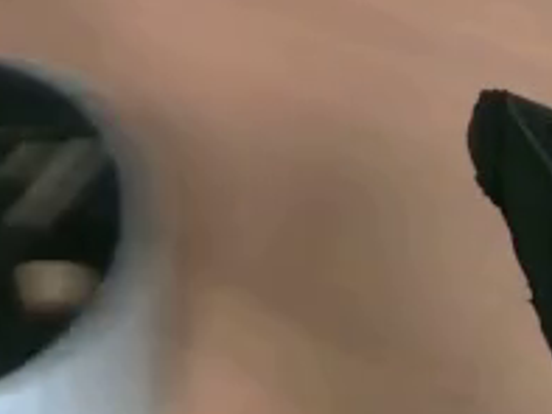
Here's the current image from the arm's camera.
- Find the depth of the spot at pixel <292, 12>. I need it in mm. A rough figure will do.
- Approx. 712 mm.
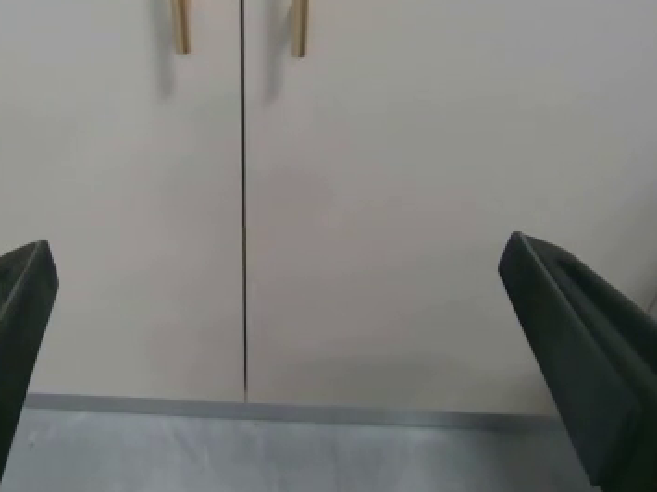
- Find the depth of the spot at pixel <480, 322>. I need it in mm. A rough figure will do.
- Approx. 705 mm.
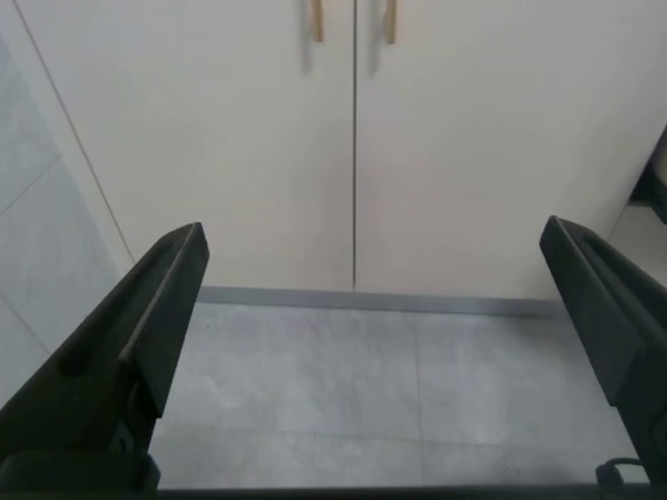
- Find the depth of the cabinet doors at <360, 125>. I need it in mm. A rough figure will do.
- Approx. 653 mm.
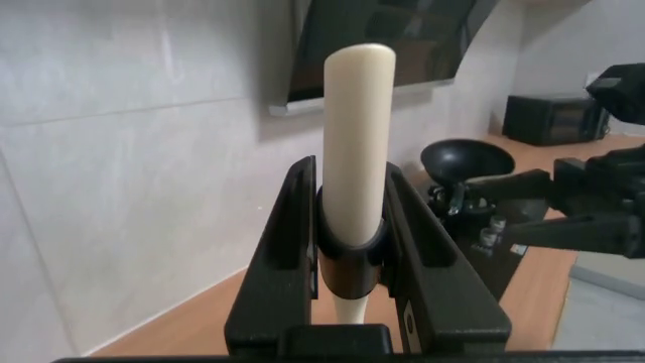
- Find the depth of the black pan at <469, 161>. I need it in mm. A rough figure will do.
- Approx. 1177 mm.
